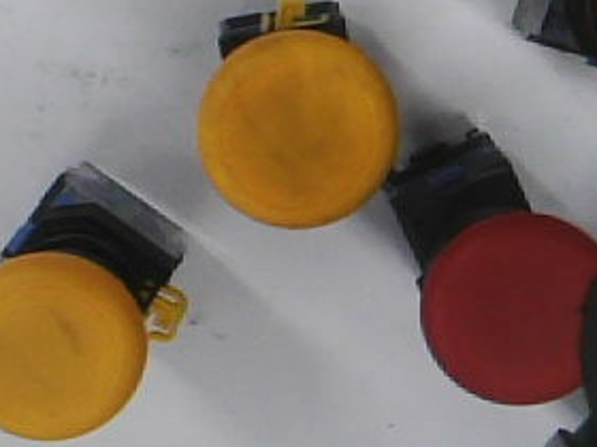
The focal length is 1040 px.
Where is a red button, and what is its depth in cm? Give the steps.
Location: (506, 290)
Edges: (489, 398), (525, 214)
Span in the image = √((525 − 489)² + (398 − 214)²) = 187 px
Real span ≈ 3.7 cm
Depth = focal length × real span ÷ span in the image = 1040 × 3.7 ÷ 187 = 20.6 cm
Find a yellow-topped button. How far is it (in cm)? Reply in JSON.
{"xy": [50, 335], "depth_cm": 20.2}
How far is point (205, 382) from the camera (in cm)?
28.2
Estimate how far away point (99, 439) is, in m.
0.28
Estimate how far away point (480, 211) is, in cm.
23.0
